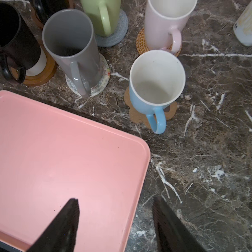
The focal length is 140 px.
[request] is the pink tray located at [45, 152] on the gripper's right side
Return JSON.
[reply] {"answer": false}
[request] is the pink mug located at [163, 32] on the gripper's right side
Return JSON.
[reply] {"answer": true}
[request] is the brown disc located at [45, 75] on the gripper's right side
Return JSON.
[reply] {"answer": false}
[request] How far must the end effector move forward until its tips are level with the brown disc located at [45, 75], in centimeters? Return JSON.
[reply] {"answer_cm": 28.0}
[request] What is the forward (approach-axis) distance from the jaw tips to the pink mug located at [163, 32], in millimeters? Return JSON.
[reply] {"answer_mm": 238}
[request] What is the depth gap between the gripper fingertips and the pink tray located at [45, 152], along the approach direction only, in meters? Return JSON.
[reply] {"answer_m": 0.189}
